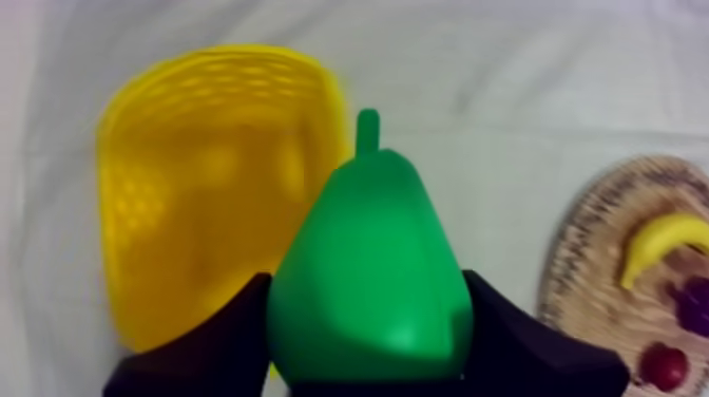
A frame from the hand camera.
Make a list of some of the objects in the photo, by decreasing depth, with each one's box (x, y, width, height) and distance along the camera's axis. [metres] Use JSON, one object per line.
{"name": "yellow plastic basket", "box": [98, 45, 248, 307], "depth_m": 0.377}
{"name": "round wooden board", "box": [540, 156, 169, 241], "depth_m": 0.357}
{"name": "yellow toy banana", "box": [620, 213, 89, 76], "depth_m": 0.331}
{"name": "red toy fruit", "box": [640, 342, 49, 50], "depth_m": 0.317}

